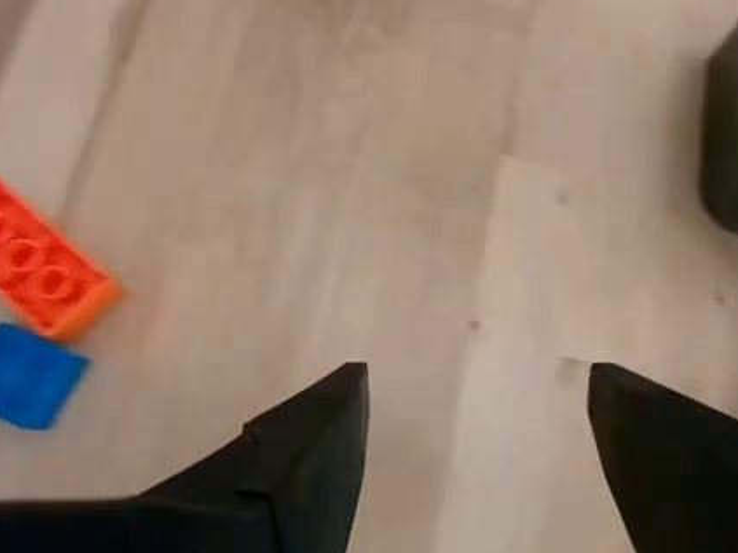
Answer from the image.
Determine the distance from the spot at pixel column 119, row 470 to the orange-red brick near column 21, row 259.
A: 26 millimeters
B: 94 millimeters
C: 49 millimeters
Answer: B: 94 millimeters
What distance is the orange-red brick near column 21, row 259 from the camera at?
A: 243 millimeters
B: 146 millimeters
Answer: A: 243 millimeters
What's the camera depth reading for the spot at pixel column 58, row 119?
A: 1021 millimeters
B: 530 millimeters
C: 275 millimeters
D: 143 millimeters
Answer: C: 275 millimeters
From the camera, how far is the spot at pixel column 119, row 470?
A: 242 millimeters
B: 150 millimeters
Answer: A: 242 millimeters
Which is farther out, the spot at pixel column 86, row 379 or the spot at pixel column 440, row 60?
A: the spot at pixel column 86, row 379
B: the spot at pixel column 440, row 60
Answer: B: the spot at pixel column 440, row 60
